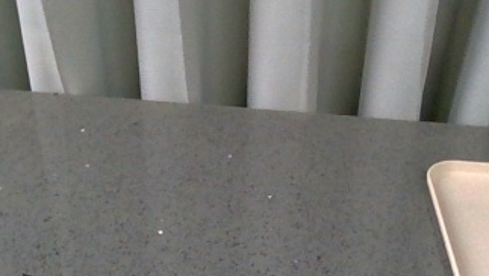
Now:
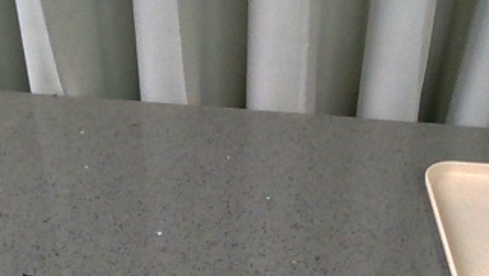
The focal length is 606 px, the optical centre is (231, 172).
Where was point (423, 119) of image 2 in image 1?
[424, 118]
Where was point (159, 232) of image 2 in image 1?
[160, 231]
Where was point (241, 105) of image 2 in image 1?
[242, 104]
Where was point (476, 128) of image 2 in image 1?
[478, 127]
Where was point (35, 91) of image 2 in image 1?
[36, 90]
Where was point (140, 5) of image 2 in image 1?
[141, 3]
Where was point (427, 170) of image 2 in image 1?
[429, 169]
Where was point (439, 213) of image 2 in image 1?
[441, 212]
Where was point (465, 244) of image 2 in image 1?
[467, 244]
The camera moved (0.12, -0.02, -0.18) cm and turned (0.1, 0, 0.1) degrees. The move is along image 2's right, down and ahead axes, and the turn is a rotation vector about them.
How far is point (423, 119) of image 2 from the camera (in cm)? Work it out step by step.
In image 1: (424, 118)
Lens distortion: small
Corrected for the turn = (424, 118) rotated by (-0.1, 0, -0.1) degrees = (424, 119)
Shift in x = 424 - 423 = 1 px, too small to triangulate
Estimated depth: about 72.7 cm
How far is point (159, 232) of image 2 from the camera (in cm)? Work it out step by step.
In image 1: (160, 231)
Lens distortion: small
Corrected for the turn = (160, 231) rotated by (-0.1, 0, -0.1) degrees = (160, 232)
Shift in x = 160 - 159 = 1 px, too small to triangulate
Estimated depth: about 50.5 cm
